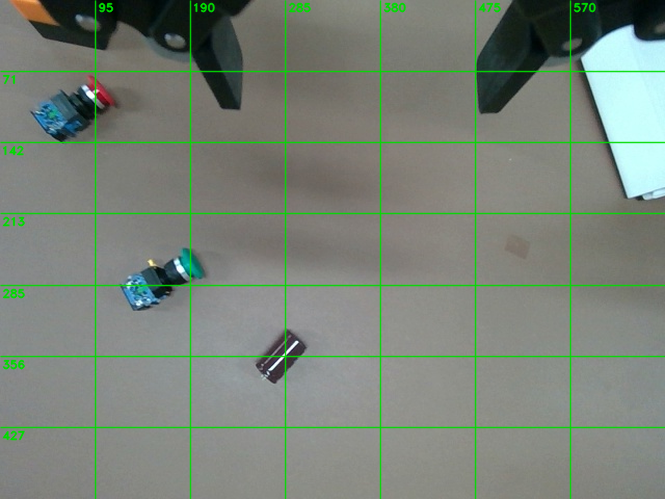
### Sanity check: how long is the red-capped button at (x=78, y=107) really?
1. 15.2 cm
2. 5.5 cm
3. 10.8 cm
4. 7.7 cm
4

